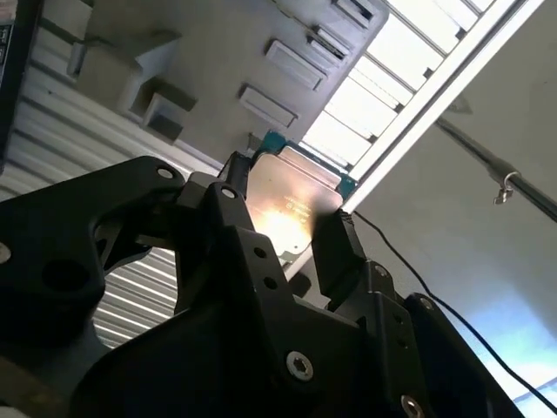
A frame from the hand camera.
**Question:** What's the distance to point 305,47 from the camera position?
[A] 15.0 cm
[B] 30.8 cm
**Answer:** [B] 30.8 cm

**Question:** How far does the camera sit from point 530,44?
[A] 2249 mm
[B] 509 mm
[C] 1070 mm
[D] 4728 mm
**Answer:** [C] 1070 mm

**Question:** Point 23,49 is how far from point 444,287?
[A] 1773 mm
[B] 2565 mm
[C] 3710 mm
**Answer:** [A] 1773 mm

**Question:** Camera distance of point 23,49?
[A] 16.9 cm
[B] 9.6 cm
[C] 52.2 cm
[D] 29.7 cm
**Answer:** [D] 29.7 cm

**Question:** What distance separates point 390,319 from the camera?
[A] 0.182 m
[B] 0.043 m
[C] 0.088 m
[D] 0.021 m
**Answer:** [C] 0.088 m

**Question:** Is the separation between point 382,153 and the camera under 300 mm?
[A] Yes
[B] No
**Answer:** [B] No

